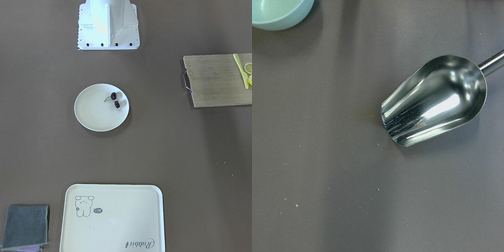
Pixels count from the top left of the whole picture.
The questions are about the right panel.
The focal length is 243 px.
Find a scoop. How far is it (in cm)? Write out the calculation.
Location: (436, 102)
Edge pixels: (453, 55), (480, 109)
Size in pixels = √((480 − 453)² + (109 − 55)²) = 60 px
True size ≈ 7.8 cm
Depth = focal length × true size ÷ size in pixels = 243 × 7.8 ÷ 60 = 31.6 cm
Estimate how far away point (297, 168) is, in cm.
34.9
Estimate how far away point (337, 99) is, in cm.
36.1
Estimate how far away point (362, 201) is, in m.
0.34
